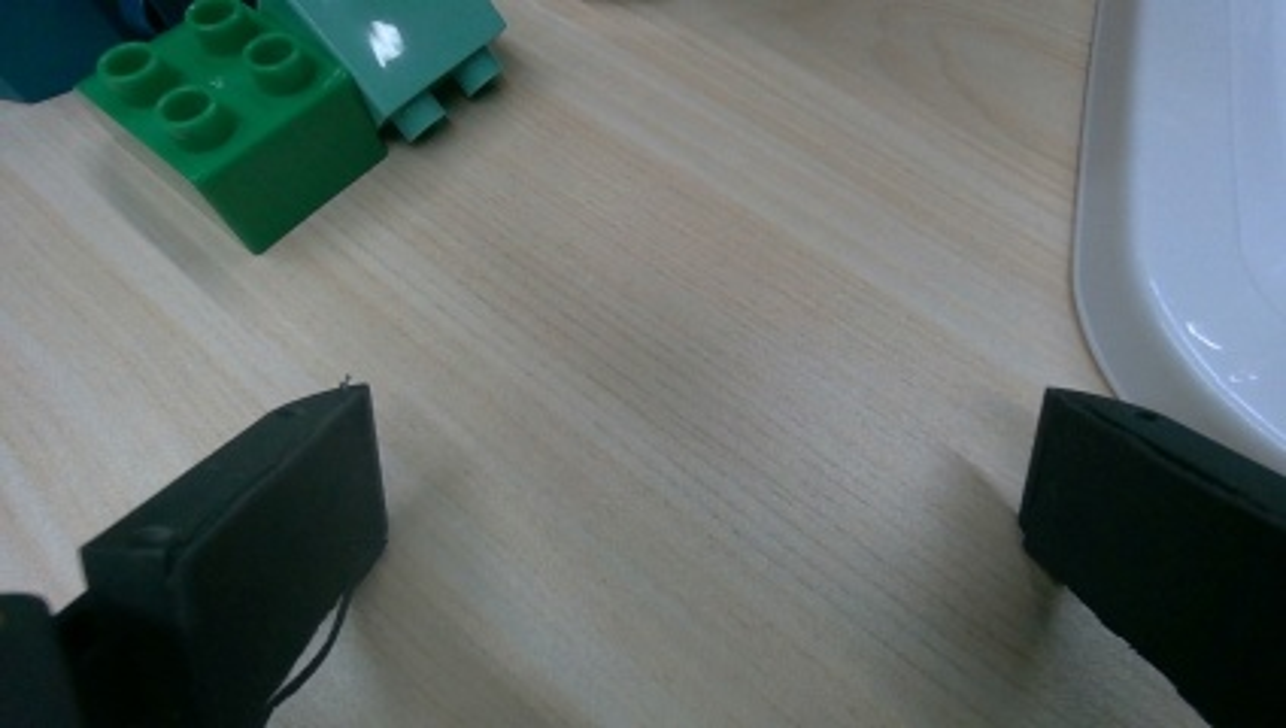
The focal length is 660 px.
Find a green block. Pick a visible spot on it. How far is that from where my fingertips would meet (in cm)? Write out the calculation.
Where the fingertips would meet: at (694, 402), depth ≈ 11.2 cm
Green block: at (228, 98), depth ≈ 10.9 cm
Ahead = object depth - fingertip depth = 10.9 - 11.2 = -0.3 cm
Right of the fingertips ≈ -7.8 cm
Down from the fingertips ≈ -5.1 cm
Straight-line distance = sqrt(ahead^2 + right^2 + down^2) = sqrt((-0.3)^2 + (-7.8)^2 + (-5.1)^2) = 9.3 cm
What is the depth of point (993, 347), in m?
0.11
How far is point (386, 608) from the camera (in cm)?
9.2
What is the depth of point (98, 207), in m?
0.12
